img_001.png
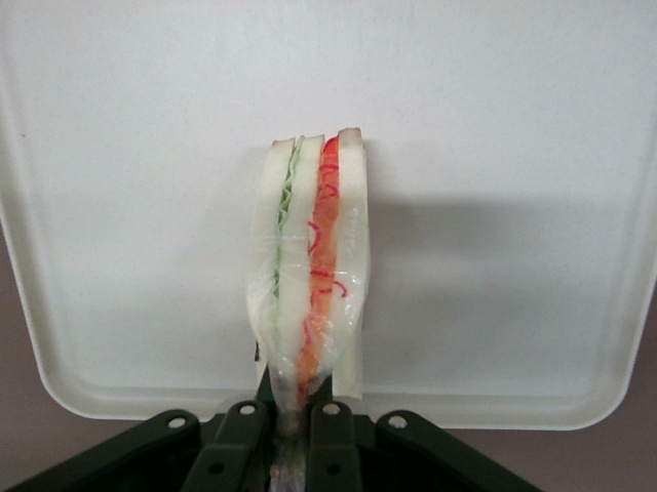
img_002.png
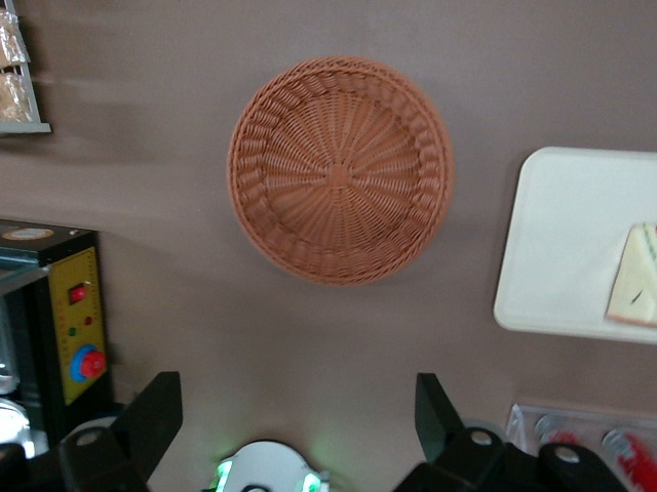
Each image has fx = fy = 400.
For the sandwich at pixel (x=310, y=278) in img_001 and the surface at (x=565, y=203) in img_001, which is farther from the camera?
surface at (x=565, y=203) in img_001
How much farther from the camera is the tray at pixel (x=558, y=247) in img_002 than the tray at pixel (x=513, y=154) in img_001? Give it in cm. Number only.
34.3
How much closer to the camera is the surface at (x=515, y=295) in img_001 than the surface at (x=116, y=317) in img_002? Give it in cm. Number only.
43.4
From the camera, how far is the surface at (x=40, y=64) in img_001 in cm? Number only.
21.3
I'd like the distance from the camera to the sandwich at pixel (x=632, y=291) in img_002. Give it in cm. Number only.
56.6
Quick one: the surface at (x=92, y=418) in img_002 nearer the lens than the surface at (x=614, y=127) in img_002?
Nope.
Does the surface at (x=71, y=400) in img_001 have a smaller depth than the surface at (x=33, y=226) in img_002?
Yep.
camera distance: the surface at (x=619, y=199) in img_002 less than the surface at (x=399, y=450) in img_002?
Yep.
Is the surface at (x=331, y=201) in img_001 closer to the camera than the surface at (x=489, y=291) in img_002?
Yep.
